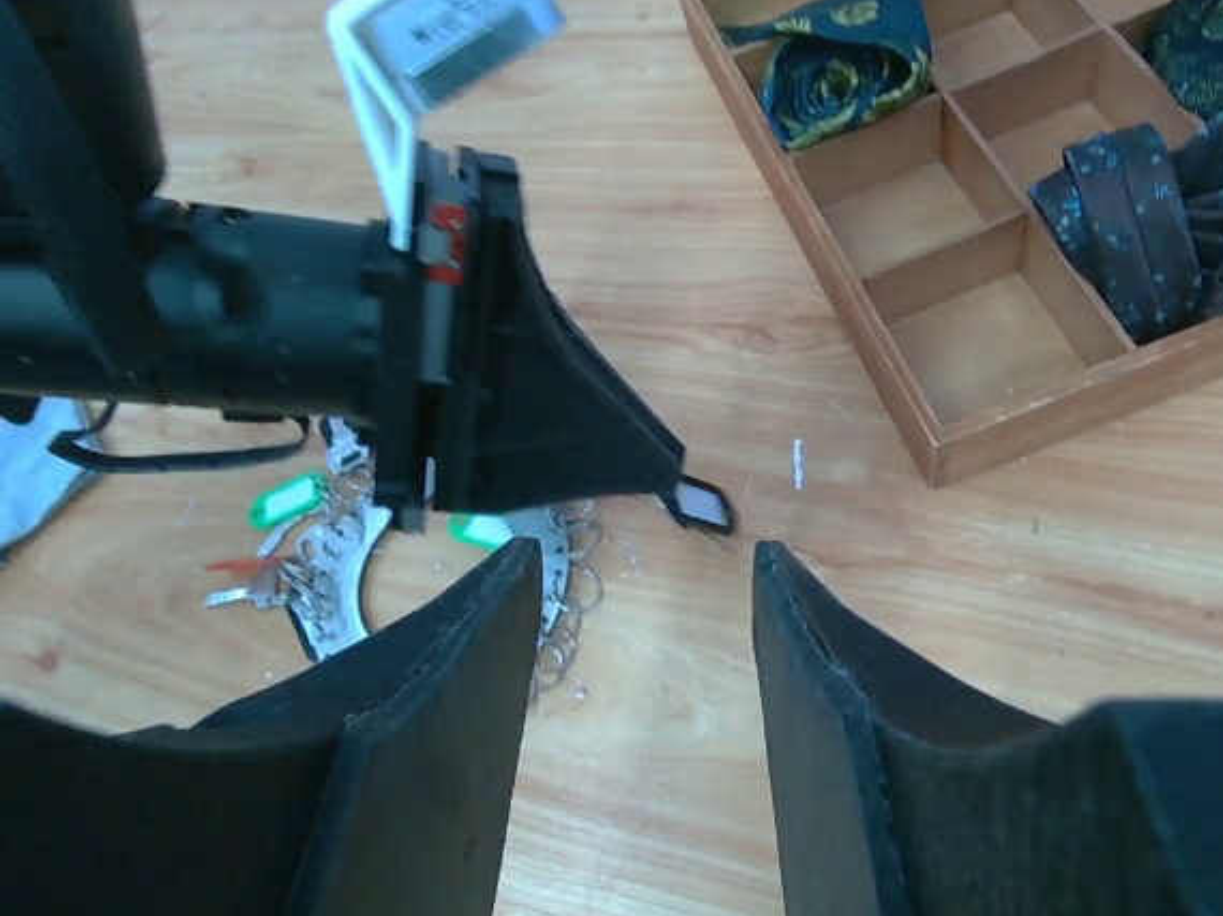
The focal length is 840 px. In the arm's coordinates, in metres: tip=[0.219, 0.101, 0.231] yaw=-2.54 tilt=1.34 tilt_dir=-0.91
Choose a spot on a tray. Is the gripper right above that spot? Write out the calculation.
Tray: pixel (994, 355)
Spot straight below the gripper: (786, 737)
Error right in the image ≈ 0.107 m
Error up in the image ≈ 0.168 m
Image right, in the arm's axes = (cos(yaw), sin(yaw)) = (cos(-2.54), sin(-2.54)) = (-0.824, -0.566)
Image up, in the arm's axes = (-sin(yaw), cos(yaw)) = (0.566, -0.824)
Move = error right * image right + error up * image up = 0.107 * (-0.824, -0.566) + 0.168 * (0.566, -0.824) = (0.007, -0.199) m
Target = tip + move = (0.219, 0.101) + (0.007, -0.199) = (0.226, -0.098) m
Distance to move = sqrt(0.007^2 + (-0.199)^2) = 0.199 m
Lined up (within 0.02 m)? 0.199 >= 0.02, so no
